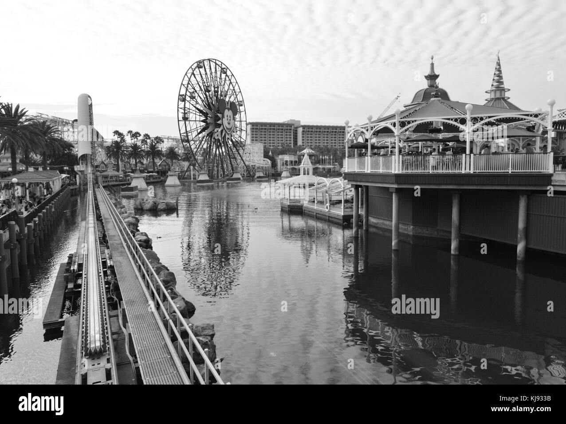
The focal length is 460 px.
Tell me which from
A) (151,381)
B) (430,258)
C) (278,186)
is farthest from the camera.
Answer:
(278,186)

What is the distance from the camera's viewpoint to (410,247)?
25379 mm

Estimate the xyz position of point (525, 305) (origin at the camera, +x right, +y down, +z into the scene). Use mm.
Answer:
(8490, 3256, 16061)

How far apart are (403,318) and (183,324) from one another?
798 centimetres

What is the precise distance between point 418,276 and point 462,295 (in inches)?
115

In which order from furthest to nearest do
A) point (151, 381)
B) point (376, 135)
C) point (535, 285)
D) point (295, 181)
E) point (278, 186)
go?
point (278, 186) > point (295, 181) > point (376, 135) > point (535, 285) > point (151, 381)

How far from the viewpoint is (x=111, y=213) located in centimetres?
3515

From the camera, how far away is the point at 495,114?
2280cm

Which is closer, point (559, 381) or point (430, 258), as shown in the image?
point (559, 381)

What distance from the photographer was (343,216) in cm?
3589

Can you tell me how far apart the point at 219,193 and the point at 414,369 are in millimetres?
67283

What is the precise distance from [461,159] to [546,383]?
514 inches

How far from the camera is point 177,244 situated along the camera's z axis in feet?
99.6

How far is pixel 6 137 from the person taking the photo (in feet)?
147

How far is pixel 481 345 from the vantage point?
12.8 m

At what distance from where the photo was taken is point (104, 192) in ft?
196

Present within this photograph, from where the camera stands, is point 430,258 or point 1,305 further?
point 430,258

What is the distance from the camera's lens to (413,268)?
2129 cm

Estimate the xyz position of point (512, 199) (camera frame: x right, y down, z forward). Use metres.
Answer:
(10.95, -0.59, 21.88)

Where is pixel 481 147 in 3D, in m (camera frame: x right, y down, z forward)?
(14.92, -4.87, 34.54)

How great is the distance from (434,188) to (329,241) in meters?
8.16

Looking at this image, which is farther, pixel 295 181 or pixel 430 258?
pixel 295 181

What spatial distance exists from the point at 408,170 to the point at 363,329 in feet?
36.5
